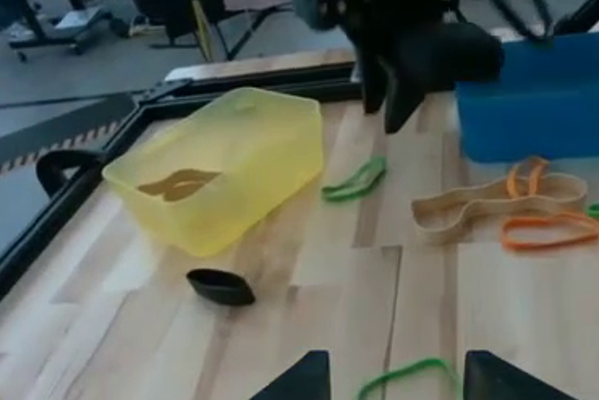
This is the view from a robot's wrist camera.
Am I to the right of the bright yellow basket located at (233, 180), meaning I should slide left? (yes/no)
Yes.
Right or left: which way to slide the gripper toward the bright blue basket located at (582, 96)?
Right.
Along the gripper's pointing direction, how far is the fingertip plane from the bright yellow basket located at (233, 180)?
Around 0.358 m.
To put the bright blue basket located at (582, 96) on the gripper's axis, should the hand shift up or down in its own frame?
Up.
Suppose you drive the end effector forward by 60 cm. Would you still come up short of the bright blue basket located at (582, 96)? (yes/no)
No.
